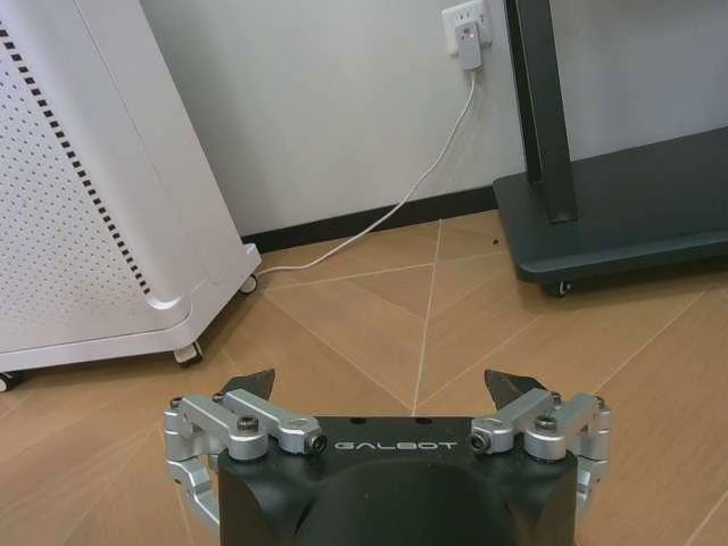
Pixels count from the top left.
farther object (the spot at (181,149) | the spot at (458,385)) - the spot at (181,149)
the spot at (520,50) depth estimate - 0.768 m
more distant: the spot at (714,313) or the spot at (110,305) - the spot at (110,305)
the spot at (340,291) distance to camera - 0.908 m
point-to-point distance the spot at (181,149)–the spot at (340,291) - 0.401 m
